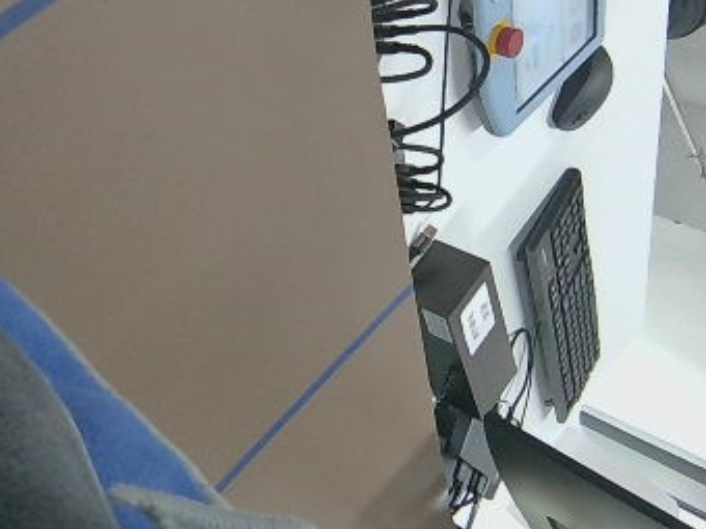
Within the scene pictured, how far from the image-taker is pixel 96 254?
0.527m

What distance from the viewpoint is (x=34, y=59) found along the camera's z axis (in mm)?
448

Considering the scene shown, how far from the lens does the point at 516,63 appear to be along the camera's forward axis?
986 mm

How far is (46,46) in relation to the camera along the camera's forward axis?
0.452 meters

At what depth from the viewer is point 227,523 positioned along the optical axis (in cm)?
18.0

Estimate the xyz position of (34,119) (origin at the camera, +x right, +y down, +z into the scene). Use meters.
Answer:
(-0.156, -0.071, 0.460)

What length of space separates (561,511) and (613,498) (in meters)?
0.125

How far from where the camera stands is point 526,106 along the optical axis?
3.425 ft

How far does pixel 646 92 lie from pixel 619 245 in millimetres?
262

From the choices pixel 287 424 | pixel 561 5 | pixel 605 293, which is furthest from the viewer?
pixel 605 293

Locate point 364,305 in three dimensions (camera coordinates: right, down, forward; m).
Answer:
(0.009, 0.033, 0.781)

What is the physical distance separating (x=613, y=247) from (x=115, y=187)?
112.4 centimetres

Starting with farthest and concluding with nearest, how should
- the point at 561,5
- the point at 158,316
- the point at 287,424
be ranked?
the point at 561,5 > the point at 287,424 > the point at 158,316

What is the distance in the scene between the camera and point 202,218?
586mm

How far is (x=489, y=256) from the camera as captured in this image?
1174 millimetres

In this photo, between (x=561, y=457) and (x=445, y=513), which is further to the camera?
(x=445, y=513)

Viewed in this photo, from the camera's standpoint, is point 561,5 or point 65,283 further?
point 561,5

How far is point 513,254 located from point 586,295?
255 mm

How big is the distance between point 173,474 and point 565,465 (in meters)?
0.814

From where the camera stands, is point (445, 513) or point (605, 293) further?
point (605, 293)

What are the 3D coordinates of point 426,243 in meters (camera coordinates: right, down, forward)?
(0.076, -0.022, 1.025)

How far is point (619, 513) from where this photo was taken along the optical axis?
96.0 centimetres

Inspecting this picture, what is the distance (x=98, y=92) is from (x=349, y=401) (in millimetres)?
412
